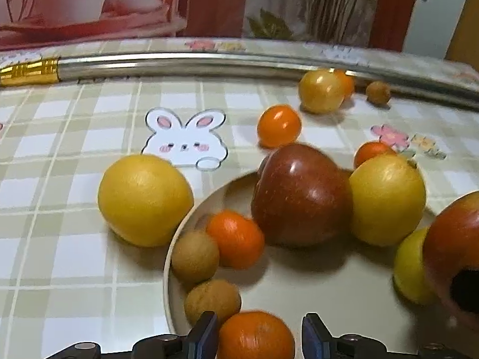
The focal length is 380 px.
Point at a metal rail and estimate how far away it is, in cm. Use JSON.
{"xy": [216, 66], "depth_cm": 37.1}
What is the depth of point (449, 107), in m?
0.426
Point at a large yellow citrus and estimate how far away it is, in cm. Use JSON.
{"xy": [145, 199], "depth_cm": 19.4}
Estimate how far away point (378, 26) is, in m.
0.692
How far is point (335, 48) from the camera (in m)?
0.507
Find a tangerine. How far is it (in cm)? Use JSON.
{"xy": [255, 348], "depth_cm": 14.6}
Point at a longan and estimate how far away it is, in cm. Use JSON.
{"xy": [379, 92], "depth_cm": 37.7}
